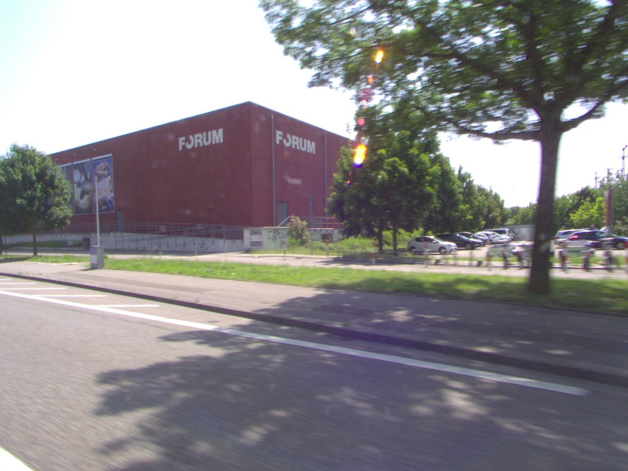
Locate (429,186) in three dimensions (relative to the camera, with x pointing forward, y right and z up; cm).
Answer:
(2142, 635, 256)

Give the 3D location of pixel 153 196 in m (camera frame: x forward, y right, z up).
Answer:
(41.80, -16.59, 3.89)

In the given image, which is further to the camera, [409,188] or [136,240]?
[136,240]

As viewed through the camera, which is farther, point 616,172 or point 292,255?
point 616,172

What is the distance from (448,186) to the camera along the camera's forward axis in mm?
37635

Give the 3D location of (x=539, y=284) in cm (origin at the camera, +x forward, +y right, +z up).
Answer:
(792, 466, -97)

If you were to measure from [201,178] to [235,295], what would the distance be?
96.3 feet

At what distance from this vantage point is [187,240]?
36.1 meters

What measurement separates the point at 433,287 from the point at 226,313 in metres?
4.81

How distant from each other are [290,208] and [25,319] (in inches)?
1189

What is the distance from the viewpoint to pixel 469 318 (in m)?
6.88

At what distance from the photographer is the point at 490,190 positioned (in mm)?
65044

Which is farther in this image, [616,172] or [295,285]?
[616,172]

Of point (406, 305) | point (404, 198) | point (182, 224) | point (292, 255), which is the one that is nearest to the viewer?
point (406, 305)

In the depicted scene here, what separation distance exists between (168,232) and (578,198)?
60.5m

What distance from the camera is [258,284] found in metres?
11.9

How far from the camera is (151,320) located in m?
7.86

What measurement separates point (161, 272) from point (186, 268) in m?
1.30

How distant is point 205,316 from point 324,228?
3438 centimetres

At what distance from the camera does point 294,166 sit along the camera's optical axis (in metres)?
38.5

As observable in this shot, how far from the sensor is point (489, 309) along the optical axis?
742 centimetres

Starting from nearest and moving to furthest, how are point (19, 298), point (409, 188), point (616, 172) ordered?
point (19, 298) → point (409, 188) → point (616, 172)

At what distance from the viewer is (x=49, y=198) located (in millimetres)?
30434
